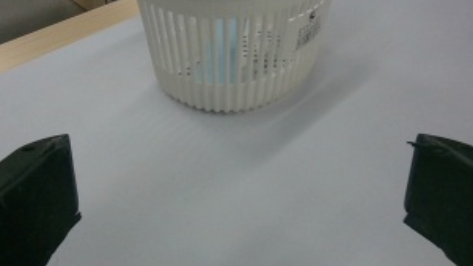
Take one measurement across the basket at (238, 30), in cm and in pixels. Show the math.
Real size ≈ 13.0 cm
Opposite edges: (143, 22), (324, 22)
Size in the image = 324 - 143 = 181 px
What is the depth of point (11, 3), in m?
2.001
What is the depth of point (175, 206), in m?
0.209
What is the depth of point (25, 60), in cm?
37.0
